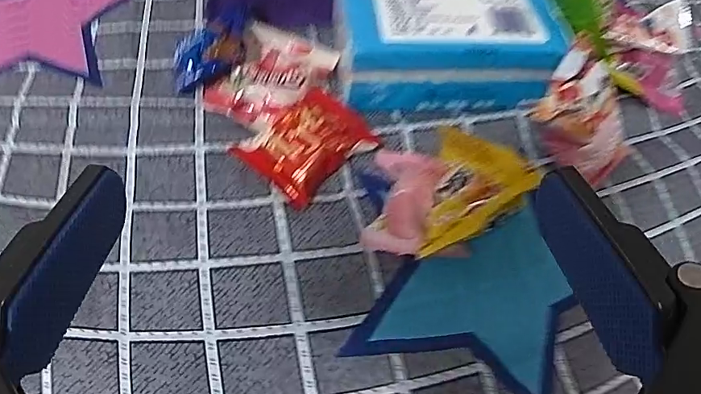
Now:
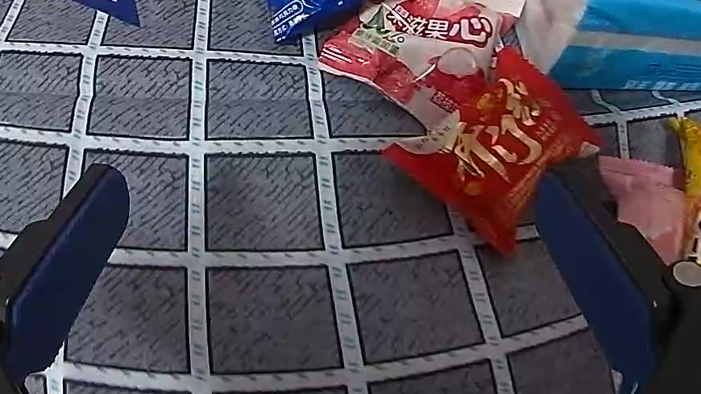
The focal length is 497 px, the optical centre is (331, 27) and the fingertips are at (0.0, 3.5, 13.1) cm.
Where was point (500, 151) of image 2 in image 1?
[294, 145]
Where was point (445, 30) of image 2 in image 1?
[278, 79]
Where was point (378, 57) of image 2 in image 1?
[234, 98]
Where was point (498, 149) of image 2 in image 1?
[293, 143]
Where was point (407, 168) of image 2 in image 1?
[243, 158]
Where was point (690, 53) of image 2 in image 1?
[463, 80]
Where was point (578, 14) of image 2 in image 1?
[350, 62]
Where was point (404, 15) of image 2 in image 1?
[255, 71]
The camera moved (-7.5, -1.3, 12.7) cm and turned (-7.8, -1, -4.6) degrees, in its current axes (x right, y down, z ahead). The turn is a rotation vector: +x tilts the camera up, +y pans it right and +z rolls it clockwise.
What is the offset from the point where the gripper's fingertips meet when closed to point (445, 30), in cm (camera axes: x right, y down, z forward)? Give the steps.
In image 1: (278, 79)
Lens distortion: small
With the camera's turn undone = (278, 79) rotated by (7.8, 1, 4.6) degrees = (286, 7)
Shift in x = 286 - 445 = -159 px
Pixels from centre = 286 - 331 = -45 px
Depth = (focal length · move right - pixels from centre · move ahead) / shift = (497 · (-7.5) - (-45) · 12.7) / (-159) = (-3727.5 - (-571.5)) / (-159) = -3156 / (-159) = 19.8 cm
Right of the camera = (x - centre x) · depth / focal length = (445 - 331) · 19.8 / 497 = 4.5 cm
Down from the camera = (y - centre y) · depth / focal length = (30 - 27) · 19.8 / 497 = 0.1 cm
From the fingertips = (right, down, depth) - fingertips = (4.5, 0.1, 19.8) - (0.0, 3.5, 13.1) = (4.5, -3.4, 6.7) cm
Between the fingers? no
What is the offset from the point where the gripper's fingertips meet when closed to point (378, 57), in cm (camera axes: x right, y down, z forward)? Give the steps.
In image 1: (234, 98)
Lens distortion: small
With the camera's turn undone = (234, 98) rotated by (7.8, 1, 4.6) degrees = (241, 22)
Shift in x = 241 - 378 = -137 px
Pixels from centre = 241 - 331 = -90 px
Depth = (focal length · move right - pixels from centre · move ahead) / shift = (497 · (-7.5) - (-90) · 12.7) / (-137) = (-3727.5 - (-1143)) / (-137) = -2584.5 / (-137) = 18.9 cm
Right of the camera = (x - centre x) · depth / focal length = (378 - 331) · 18.9 / 497 = 1.8 cm
Down from the camera = (y - centre y) · depth / focal length = (57 - 27) · 18.9 / 497 = 1.1 cm
From the fingertips = (right, down, depth) - fingertips = (1.8, 1.1, 18.9) - (0.0, 3.5, 13.1) = (1.8, -2.4, 5.8) cm
Between the fingers? no
